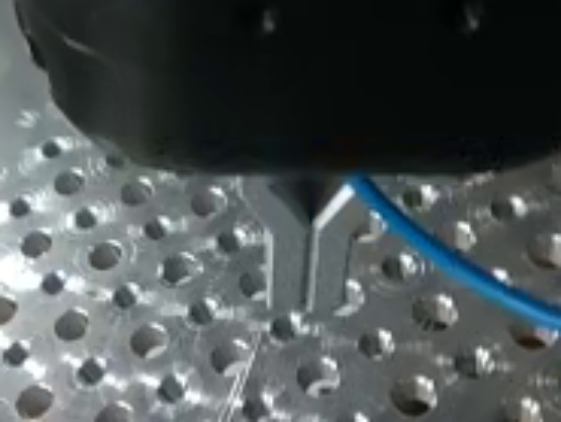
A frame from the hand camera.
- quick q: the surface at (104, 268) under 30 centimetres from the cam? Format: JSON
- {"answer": true}
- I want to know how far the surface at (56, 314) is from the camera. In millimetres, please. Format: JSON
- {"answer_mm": 213}
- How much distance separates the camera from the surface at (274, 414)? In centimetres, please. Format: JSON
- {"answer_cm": 18.7}
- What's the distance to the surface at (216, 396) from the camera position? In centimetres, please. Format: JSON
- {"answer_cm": 19.1}
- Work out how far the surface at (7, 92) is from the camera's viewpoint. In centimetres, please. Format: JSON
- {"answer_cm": 26.5}
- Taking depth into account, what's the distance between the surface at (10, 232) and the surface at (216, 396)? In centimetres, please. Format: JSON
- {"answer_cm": 7.6}
